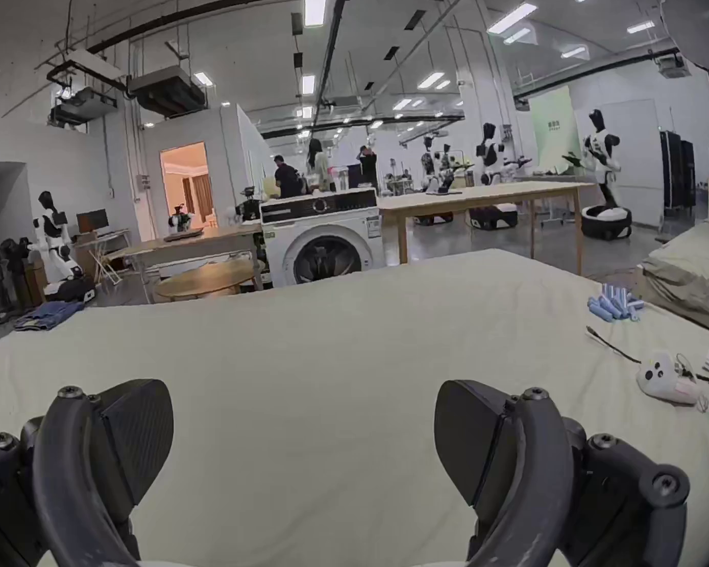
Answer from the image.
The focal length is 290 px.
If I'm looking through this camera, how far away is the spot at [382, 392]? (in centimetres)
approximately 43.0 centimetres
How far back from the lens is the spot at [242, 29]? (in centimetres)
approximately 460.2 centimetres
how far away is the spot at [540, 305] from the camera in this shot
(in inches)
approximately 23.6 inches
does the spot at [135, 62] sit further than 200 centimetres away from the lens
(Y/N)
Y
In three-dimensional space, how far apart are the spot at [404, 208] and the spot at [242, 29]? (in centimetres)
approximately 688.5 centimetres
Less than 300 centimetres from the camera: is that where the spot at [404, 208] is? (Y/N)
Y
